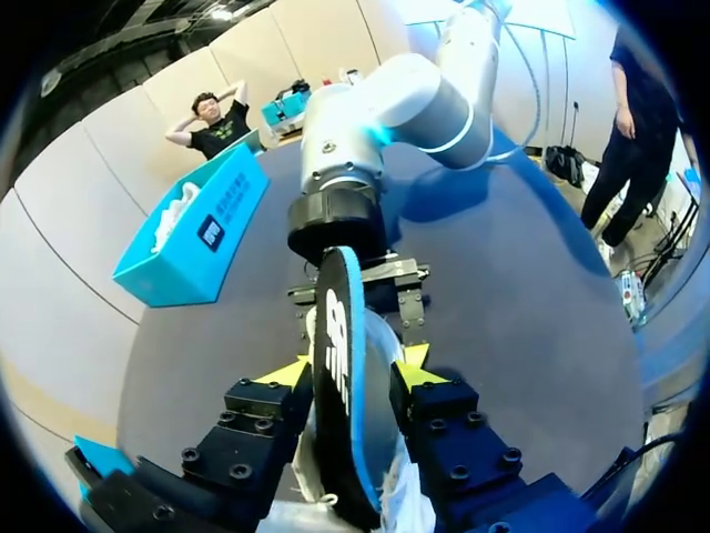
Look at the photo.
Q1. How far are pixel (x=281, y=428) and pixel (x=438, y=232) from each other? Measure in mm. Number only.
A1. 309

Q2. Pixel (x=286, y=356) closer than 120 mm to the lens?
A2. No

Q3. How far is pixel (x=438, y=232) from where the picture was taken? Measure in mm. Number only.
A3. 314

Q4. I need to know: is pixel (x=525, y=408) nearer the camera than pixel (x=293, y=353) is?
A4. Yes

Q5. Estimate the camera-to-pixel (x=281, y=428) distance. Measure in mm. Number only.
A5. 65

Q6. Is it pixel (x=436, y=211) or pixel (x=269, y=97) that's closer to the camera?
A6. pixel (x=436, y=211)

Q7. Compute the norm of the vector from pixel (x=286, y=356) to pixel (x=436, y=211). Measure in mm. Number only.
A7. 298

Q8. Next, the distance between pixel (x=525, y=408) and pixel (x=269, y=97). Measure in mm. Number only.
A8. 2605

